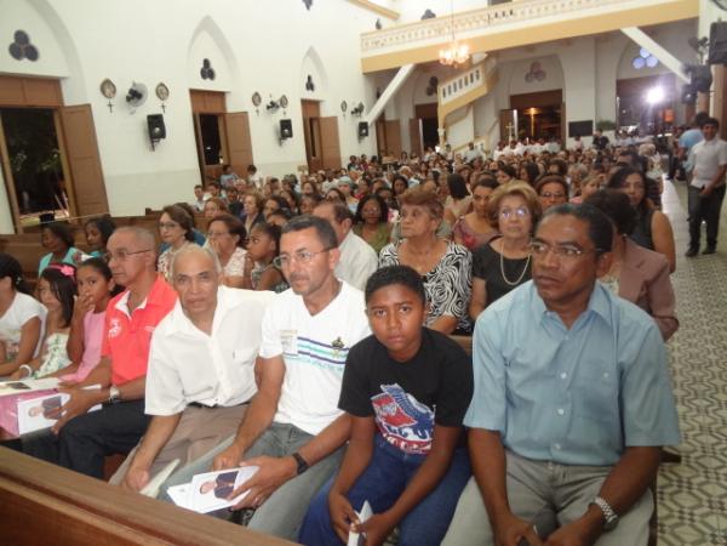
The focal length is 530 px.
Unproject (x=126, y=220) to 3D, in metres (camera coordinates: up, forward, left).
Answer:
(0.79, 7.96, 3.54)

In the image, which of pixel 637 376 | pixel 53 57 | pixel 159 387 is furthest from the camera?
pixel 53 57

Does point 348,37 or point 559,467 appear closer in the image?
point 559,467

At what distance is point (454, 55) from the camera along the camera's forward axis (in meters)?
14.2

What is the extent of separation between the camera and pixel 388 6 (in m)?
19.6

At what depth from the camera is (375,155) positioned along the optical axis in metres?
17.5

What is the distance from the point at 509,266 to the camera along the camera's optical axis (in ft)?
8.73

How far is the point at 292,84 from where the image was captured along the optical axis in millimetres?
14086

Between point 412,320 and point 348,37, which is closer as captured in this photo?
point 412,320

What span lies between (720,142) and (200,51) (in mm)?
10039

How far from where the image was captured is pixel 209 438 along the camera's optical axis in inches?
85.2

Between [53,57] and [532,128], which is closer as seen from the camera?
[53,57]

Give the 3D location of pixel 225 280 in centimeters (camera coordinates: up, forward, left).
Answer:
(-5, 371, 96)

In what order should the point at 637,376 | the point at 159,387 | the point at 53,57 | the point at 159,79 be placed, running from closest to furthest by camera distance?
the point at 637,376 → the point at 159,387 → the point at 53,57 → the point at 159,79

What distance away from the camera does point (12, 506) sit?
3.67 feet

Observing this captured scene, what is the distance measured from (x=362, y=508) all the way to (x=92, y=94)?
949cm

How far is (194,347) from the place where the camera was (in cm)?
217

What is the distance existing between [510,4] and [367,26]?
497 cm

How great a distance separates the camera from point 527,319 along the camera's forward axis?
5.35 ft

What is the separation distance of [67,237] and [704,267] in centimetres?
597

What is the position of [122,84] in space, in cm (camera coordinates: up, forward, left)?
(337, 953, 430)

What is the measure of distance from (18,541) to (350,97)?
16.7 m

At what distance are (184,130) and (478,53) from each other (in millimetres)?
9920
